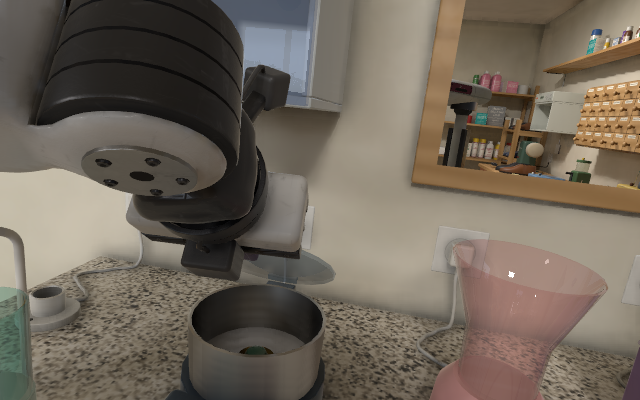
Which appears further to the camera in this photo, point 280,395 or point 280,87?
point 280,395

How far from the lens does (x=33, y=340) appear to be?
510mm

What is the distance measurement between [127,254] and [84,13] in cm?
75.3

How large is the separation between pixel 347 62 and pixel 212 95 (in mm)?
535

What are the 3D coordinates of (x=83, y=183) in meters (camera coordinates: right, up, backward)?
(-0.478, 0.033, -0.767)

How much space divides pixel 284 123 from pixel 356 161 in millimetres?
142

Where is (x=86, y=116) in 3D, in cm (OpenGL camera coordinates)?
(-6.9, 2.5, -11.1)

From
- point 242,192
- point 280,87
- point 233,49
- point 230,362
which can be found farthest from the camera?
point 230,362

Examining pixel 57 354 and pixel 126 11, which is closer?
pixel 126 11

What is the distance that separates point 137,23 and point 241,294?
426mm

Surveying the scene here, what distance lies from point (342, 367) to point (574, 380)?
339 millimetres

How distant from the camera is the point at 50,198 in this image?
79.0 centimetres

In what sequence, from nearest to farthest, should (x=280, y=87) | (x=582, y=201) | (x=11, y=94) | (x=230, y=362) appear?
(x=11, y=94)
(x=280, y=87)
(x=230, y=362)
(x=582, y=201)

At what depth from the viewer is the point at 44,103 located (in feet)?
0.375

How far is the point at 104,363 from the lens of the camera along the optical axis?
0.481 meters

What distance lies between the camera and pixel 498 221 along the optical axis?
62.6 centimetres

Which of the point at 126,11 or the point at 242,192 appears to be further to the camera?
the point at 242,192

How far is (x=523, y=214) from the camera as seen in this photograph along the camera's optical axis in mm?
616

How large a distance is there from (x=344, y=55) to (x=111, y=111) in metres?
0.518

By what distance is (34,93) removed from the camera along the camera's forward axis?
116 mm

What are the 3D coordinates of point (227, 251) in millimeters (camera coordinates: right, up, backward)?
(-58, -32, -237)

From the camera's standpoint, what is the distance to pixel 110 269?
2.373ft

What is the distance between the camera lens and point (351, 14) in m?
0.590
